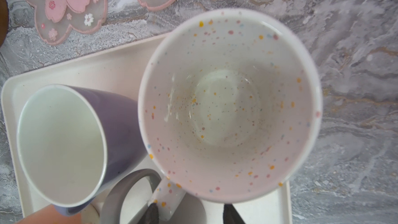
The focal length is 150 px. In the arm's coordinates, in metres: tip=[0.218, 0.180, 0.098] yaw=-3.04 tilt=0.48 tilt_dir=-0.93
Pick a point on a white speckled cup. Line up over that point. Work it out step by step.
White speckled cup: at (230, 105)
Where the gripper would land: (207, 165)
Offset right in the picture: about 0.025 m
Offset up in the picture: about 0.065 m
Picture right, in the arm's axes = (cos(yaw), sin(yaw)) = (cos(-3.04), sin(-3.04)) = (-0.995, -0.101)
Picture up, in the arm's axes = (-sin(yaw), cos(yaw)) = (0.101, -0.995)
Move = offset right * picture right + offset up * picture up = 0.025 * (-0.995, -0.101) + 0.065 * (0.101, -0.995) = (-0.018, -0.067) m
New position = tip + move = (0.218, 0.180) + (-0.018, -0.067) = (0.200, 0.113) m
Length of the move = sqrt((-0.018)^2 + (-0.067)^2) = 0.069 m
Lined up already (within 0.02 m)? 0.069 >= 0.02, so no
